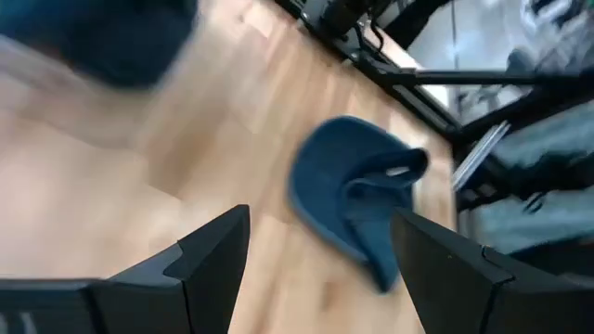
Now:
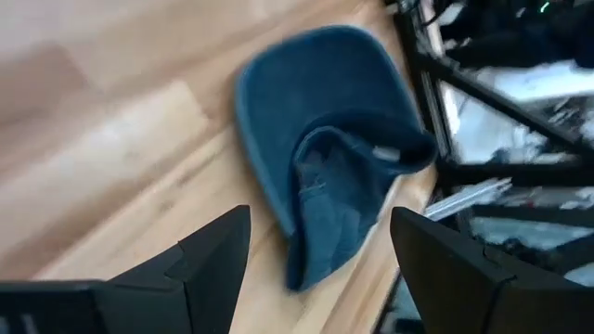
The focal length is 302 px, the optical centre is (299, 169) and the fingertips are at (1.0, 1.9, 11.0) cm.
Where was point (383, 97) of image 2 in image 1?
[375, 144]
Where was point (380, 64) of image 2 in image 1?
[364, 129]
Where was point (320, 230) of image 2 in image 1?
[383, 249]
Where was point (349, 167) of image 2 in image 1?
[378, 191]
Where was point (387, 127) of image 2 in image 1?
[388, 159]
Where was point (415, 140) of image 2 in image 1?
[411, 155]
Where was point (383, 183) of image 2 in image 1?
[405, 190]
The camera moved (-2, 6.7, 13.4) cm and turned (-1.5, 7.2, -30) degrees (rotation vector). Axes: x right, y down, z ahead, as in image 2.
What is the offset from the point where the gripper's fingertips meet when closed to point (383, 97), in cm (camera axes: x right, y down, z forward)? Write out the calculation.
Same point in image 1: (375, 144)
Lens distortion: small
Without the rotation = (375, 144) rotated by (1.5, -7.2, 30) degrees = (342, 168)
Parallax in y = 168 - 97 = 71 px
Pixels from centre = 168 - 169 = -1 px
Depth = (focal length * move down - pixels from centre * move ahead) / parallax = (302 * 6.7 - (-1) * 13.4) / 71 = (2023.4 - (-13.4)) / 71 = 2036.8 / 71 = 28.7 cm
Right of the camera ~ 8.1 cm
Down from the camera ~ -6.9 cm
Offset = (right, down, depth) - fingertips = (8.1, -6.9, 28.7) - (1.0, 1.9, 11.0) = (7.1, -8.8, 17.7) cm
Would closing now pinch that exact spot? no
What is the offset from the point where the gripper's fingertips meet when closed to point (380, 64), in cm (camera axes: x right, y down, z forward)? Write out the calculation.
Same point in image 1: (364, 129)
Lens distortion: small
Without the rotation = (364, 129) rotated by (1.5, -7.2, 30) degrees = (340, 150)
Parallax in y = 150 - 64 = 86 px
Pixels from centre = 150 - 169 = -19 px
Depth = (focal length * move down - pixels from centre * move ahead) / parallax = (302 * 6.7 - (-19) * 13.4) / 86 = (2023.4 - (-254.6)) / 86 = 2278 / 86 = 26.5 cm
Right of the camera = (x - centre x) * depth / focal length = (380 - 299) * 26.5 / 302 = 7.1 cm
Down from the camera = (y - centre y) * depth / focal length = (64 - 169) * 26.5 / 302 = -9.2 cm
Offset = (right, down, depth) - fingertips = (7.1, -9.2, 26.5) - (1.0, 1.9, 11.0) = (6.1, -11.1, 15.5) cm
Would closing now pinch that exact spot? no
